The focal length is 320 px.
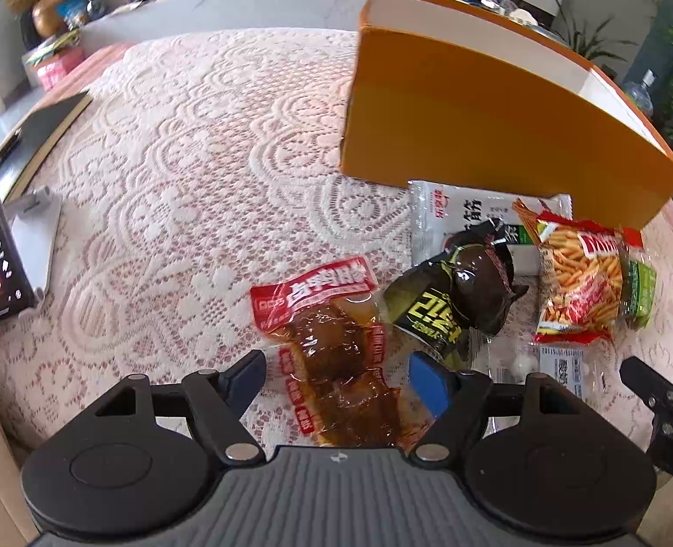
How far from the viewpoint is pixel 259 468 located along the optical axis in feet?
0.180

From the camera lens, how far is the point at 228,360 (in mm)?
159

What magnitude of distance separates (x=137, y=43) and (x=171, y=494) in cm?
67.0

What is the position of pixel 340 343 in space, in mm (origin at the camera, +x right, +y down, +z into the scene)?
(2, 31, 142)

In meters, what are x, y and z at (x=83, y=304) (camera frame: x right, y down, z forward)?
(-0.164, 0.019, 0.162)

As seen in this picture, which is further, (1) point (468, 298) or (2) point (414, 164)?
(2) point (414, 164)

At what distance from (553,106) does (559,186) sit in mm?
72

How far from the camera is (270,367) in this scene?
15.8 cm

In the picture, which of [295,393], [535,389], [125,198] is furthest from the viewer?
[125,198]

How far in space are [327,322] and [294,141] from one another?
0.557ft

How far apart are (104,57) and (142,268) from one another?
1.754 ft

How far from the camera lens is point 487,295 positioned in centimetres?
16.1

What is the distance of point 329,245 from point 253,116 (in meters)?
0.157

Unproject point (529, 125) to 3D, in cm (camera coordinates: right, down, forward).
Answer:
(11.9, -9.2, 15.9)

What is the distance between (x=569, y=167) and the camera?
0.580 feet

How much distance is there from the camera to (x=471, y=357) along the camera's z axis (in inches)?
6.43

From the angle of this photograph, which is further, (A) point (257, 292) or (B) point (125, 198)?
(B) point (125, 198)

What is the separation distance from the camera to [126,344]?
155 mm

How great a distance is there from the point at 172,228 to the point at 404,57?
17.7 cm

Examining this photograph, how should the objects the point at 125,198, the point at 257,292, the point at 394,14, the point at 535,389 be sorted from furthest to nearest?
the point at 394,14 > the point at 125,198 > the point at 257,292 > the point at 535,389

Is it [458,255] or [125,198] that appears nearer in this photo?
[458,255]

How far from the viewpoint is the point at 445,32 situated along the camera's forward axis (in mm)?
269

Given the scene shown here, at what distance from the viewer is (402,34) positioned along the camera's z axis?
13.0 cm
